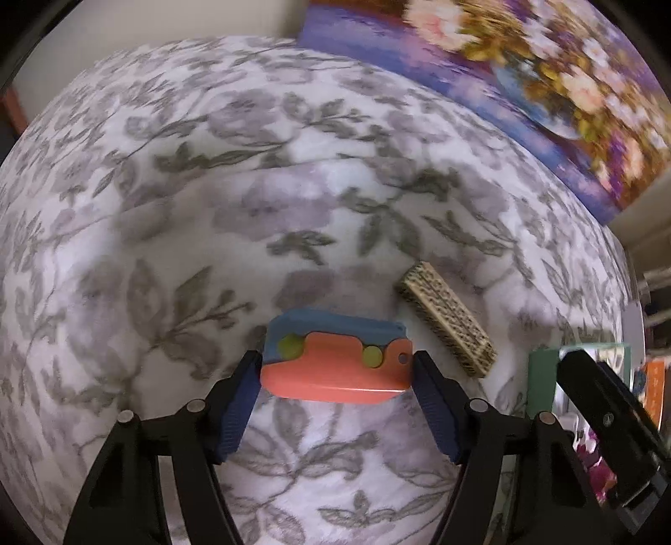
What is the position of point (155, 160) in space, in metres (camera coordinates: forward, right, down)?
(0.138, -0.131, -0.093)

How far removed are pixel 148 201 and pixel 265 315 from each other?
0.366ft

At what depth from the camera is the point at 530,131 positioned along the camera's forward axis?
0.219 meters

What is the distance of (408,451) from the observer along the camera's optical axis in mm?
121

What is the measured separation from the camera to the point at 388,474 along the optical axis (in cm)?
11.6

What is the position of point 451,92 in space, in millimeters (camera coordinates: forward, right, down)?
(222, 143, -239)

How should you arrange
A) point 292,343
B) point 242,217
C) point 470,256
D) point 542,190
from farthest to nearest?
point 542,190, point 470,256, point 242,217, point 292,343

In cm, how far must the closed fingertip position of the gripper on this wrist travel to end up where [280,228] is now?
7.6

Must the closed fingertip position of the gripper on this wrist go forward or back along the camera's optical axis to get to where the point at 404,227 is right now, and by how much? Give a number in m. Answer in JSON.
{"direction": "forward", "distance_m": 0.026}

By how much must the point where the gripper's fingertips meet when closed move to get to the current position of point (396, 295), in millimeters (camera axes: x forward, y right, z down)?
(14, 35, -30)

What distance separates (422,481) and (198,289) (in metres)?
0.171

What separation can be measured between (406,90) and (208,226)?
24.8cm

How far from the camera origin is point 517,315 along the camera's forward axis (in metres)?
0.160

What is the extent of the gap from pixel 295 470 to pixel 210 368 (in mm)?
69

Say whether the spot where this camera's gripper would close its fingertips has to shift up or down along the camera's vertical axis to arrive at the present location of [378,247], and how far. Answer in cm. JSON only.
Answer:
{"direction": "up", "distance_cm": 5.8}

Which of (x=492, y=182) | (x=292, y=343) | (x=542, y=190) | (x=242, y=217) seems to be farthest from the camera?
(x=542, y=190)

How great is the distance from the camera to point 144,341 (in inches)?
4.30

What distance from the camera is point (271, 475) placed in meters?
0.105

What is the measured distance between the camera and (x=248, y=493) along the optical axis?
9.9 centimetres

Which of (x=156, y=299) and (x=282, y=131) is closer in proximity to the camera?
(x=156, y=299)

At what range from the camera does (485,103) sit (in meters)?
0.217

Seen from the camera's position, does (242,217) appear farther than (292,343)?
Yes

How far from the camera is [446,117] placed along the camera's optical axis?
21.1 centimetres

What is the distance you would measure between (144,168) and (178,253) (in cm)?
8.4

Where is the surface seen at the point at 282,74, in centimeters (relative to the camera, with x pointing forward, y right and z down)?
(18.6, -5.1, -21.0)

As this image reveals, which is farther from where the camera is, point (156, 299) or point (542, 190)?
point (542, 190)
